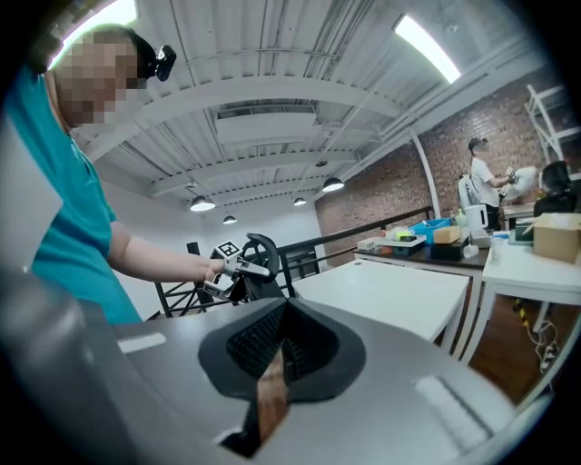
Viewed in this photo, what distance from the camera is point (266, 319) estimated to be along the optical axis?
0.243 ft

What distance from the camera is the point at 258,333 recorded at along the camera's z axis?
6.8cm

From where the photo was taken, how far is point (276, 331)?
84 millimetres
